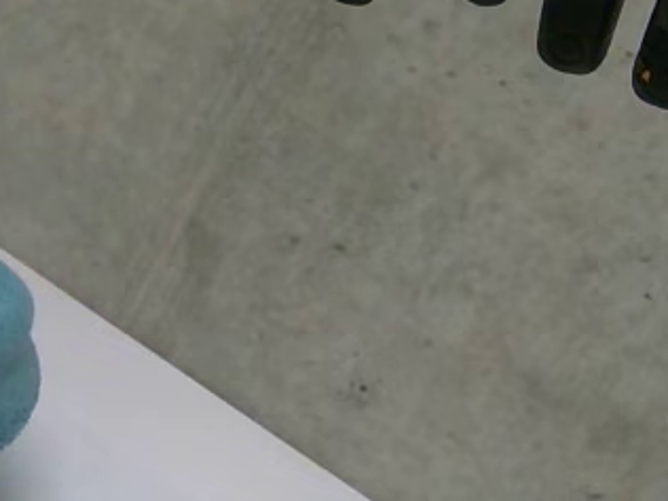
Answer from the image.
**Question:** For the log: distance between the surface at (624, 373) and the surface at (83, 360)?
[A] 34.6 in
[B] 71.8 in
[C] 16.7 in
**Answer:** C

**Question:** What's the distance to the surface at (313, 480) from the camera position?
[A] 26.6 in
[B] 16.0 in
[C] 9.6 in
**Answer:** A

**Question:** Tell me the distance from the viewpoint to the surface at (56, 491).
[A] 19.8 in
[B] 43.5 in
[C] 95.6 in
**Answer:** A

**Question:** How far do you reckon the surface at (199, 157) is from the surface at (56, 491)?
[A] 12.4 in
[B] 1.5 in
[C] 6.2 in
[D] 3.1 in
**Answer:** A

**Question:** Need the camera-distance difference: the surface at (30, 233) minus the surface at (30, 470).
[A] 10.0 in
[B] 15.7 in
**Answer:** A

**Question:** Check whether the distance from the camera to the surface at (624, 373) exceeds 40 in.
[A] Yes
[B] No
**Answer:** B

